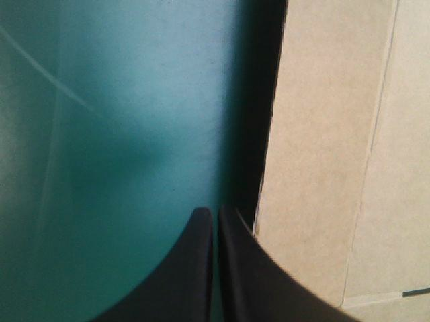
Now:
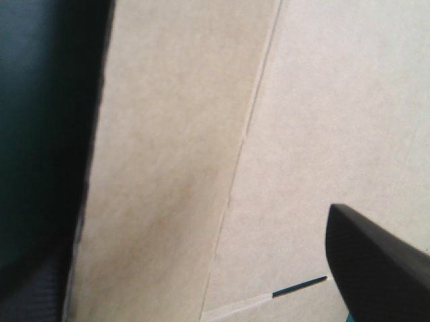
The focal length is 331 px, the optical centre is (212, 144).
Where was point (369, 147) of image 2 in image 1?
out of view
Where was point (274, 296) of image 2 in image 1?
[404, 295]
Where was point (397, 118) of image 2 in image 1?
out of view
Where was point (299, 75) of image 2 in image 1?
[409, 105]
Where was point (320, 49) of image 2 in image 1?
[425, 84]
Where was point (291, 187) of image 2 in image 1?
[412, 196]
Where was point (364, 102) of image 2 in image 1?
out of view
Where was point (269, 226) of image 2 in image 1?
[395, 229]
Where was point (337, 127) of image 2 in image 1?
out of view
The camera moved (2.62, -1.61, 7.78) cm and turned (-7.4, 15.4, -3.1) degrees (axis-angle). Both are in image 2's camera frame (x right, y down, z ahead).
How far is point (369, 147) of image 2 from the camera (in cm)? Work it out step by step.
Same point in image 1: out of view, so can't triangulate
Depth ≈ 24.0 cm
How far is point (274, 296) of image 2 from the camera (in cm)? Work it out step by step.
Same point in image 1: (404, 295)
Lens distortion: small
With the camera's turn undone = (404, 295) rotated by (7.4, -15.4, 3.1) degrees = (287, 240)
Disparity in y = 240 − 296 = -56 px
Pixels from centre = 240 − 144 = 96 px
Depth = (focal length × move down − pixels from centre × move ahead) / disparity = (331 × (-1.61) − 96 × 7.78) / (-56) = (-532.91 − 746.88) / (-56) = -1279.79 / (-56) = 22.9 cm
